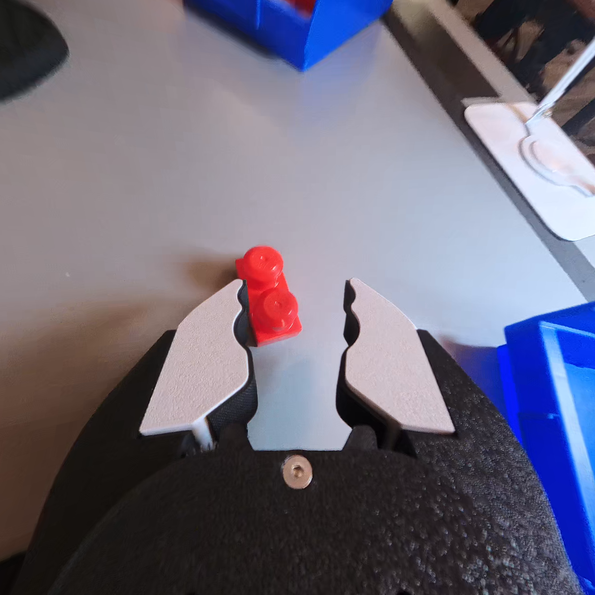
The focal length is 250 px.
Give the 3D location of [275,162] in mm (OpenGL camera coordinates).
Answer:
(-22, 133, -247)

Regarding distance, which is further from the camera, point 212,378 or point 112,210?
point 112,210

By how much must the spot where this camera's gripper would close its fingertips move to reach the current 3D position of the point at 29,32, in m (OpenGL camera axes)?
(-0.235, 0.224, -0.075)

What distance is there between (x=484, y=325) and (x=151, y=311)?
277 mm

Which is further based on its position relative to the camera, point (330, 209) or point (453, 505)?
point (330, 209)

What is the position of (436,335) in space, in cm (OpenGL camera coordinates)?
(11.8, -3.2, -21.3)

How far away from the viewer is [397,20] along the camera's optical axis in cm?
40.7

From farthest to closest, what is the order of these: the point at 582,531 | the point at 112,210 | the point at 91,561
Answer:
the point at 112,210
the point at 582,531
the point at 91,561

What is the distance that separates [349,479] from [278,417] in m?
0.128

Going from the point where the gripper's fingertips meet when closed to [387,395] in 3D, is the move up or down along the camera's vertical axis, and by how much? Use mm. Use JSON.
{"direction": "down", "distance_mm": 36}

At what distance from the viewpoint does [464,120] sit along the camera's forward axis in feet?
1.119

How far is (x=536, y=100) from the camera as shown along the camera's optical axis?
1.953m

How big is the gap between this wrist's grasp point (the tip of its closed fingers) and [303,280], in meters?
0.063

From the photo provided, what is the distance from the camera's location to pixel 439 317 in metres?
0.220

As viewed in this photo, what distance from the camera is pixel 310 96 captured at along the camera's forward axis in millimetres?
294

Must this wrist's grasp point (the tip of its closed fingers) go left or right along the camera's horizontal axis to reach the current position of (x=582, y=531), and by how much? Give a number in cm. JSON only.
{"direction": "right", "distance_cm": 14.9}

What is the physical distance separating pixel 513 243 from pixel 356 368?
0.303 meters

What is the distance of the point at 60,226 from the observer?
18.3 centimetres

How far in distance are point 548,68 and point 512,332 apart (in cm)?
317.6

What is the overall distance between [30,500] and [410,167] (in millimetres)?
399

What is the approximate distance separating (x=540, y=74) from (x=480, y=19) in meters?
0.488

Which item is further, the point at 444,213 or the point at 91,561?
the point at 444,213

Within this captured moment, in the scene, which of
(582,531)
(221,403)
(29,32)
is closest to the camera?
(221,403)

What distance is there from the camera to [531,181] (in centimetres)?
31.3

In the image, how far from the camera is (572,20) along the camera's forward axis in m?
1.093

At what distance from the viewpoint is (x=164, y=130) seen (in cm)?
23.3

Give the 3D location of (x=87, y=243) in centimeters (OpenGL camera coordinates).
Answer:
(-15.3, 3.9, -18.3)
